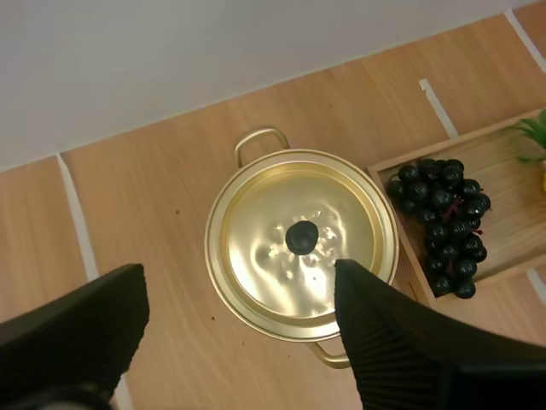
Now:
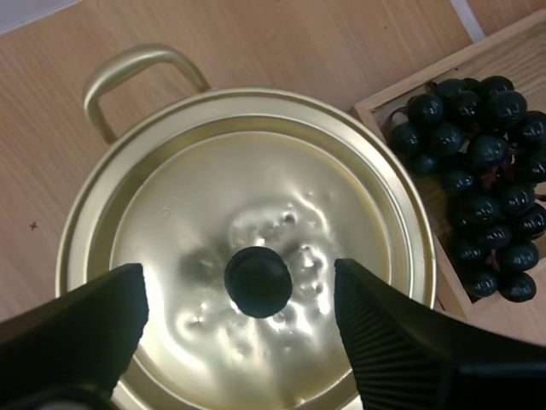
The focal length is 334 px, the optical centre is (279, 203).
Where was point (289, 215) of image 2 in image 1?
[321, 212]
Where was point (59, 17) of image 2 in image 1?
[211, 107]
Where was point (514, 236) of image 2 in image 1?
[460, 252]
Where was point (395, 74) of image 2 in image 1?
[398, 154]
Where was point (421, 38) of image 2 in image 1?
[416, 134]
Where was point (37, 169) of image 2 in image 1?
[185, 183]
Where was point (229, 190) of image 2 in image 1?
[292, 197]
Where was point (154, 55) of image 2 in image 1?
[268, 130]
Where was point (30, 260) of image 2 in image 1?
[172, 231]
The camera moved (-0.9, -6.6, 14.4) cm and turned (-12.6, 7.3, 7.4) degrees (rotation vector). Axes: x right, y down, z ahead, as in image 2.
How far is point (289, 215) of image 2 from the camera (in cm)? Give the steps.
Same point in image 1: (321, 212)
Lens distortion: small
Corrected for the turn = (321, 212) rotated by (12.6, -7.3, -7.4) degrees = (275, 135)
Disparity in y = 135 - 215 = -80 px
Pixels from centre = 135 - 203 = -68 px
Depth = (focal length · move down - pixels from centre · move ahead) / disparity = (334 · (-6.6) - (-68) · 14.4) / (-80) = (-2204.4 - (-979.2)) / (-80) = -1225.2 / (-80) = 15.3 cm
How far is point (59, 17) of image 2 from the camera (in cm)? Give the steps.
Same point in image 1: (211, 107)
Lens distortion: small
Corrected for the turn = (211, 107) rotated by (12.6, -7.3, -7.4) degrees = (138, 29)
Disparity in x = 138 - 59 = 79 px
Pixels from centre = 138 - 279 = -141 px
Depth = (focal length · move right - pixels from centre · move ahead) / disparity = (334 · (-0.9) - (-141) · 14.4) / 79 = (-300.6 - (-2030.4)) / 79 = 1729.8 / 79 = 21.9 cm
